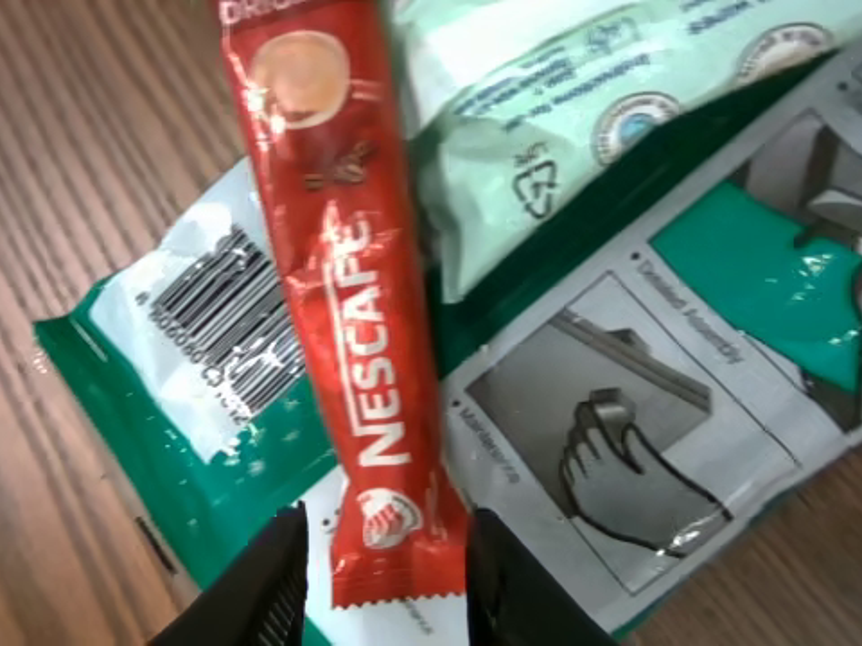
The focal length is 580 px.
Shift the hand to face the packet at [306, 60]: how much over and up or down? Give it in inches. left by 0.5 inches, up by 2.8 inches
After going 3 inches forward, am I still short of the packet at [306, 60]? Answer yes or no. no
